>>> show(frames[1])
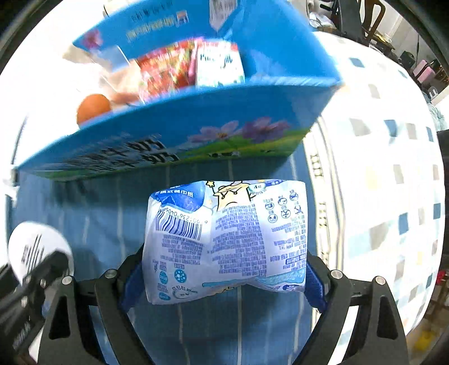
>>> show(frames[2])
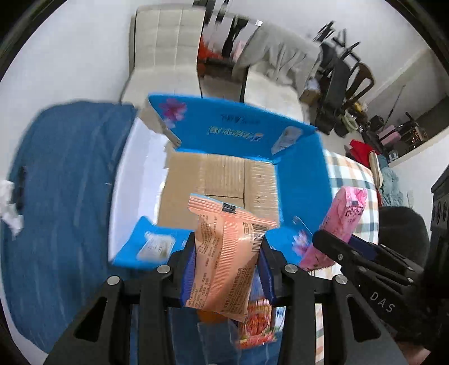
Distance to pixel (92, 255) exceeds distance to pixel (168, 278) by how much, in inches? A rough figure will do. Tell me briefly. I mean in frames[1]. Depth difference is 2 in.
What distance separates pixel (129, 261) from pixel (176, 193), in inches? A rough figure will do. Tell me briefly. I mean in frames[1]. I'd say 2 in.
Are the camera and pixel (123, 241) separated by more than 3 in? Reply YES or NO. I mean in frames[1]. YES
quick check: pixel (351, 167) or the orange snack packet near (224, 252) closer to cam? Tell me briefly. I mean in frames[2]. The orange snack packet near (224, 252) is nearer the lens.
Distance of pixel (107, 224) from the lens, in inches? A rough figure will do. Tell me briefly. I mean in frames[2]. 10 in or so.
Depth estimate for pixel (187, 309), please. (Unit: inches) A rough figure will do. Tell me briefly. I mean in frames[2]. 10 in or so.
